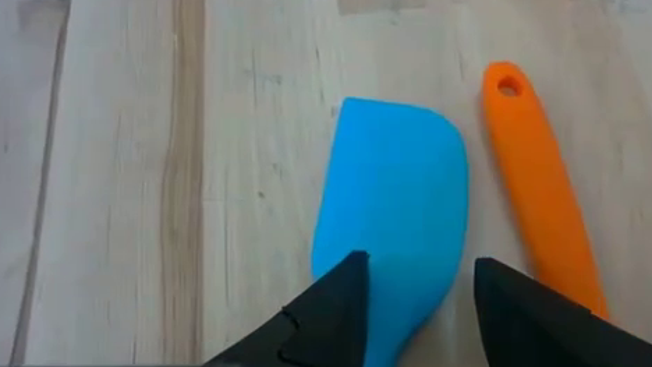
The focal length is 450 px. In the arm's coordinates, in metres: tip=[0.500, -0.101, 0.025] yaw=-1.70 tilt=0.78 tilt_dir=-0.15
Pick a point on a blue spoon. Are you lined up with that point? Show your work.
Blue spoon: pixel (394, 196)
Where the gripper would land if lowered straight down: (422, 276)
Gap right in the image: about -0.007 m
Gap up in the image: about 0.020 m
Image right, in the arm's axes = (cos(yaw), sin(yaw)) = (cos(-1.70), sin(-1.70)) = (-0.129, -0.992)
Image up, in the arm's axes = (-sin(yaw), cos(yaw)) = (0.992, -0.129)
Move = gap right * image right + gap up * image up = -0.007 * (-0.129, -0.992) + 0.020 * (0.992, -0.129) = (0.021, 0.004) m
New position = tip + move = (0.500, -0.101) + (0.021, 0.004) = (0.521, -0.097) m
Length of the move = sqrt(0.021^2 + 0.004^2) = 0.021 m
Lined up (within 0.02 m)? 0.021 >= 0.02, so no
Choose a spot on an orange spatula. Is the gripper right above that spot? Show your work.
Orange spatula: pixel (521, 134)
Where the gripper would land if lowered straight down: (422, 276)
Gap right in the image: about 0.027 m
Gap up in the image: about 0.037 m
Image right, in the arm's axes = (cos(yaw), sin(yaw)) = (cos(-1.70), sin(-1.70)) = (-0.129, -0.992)
Image up, in the arm's axes = (-sin(yaw), cos(yaw)) = (0.992, -0.129)
Move = gap right * image right + gap up * image up = 0.027 * (-0.129, -0.992) + 0.037 * (0.992, -0.129) = (0.033, -0.032) m
New position = tip + move = (0.500, -0.101) + (0.033, -0.032) = (0.533, -0.133) m
Length of the move = sqrt(0.033^2 + (-0.032)^2) = 0.046 m
Lined up (within 0.02 m)? 0.046 >= 0.02, so no
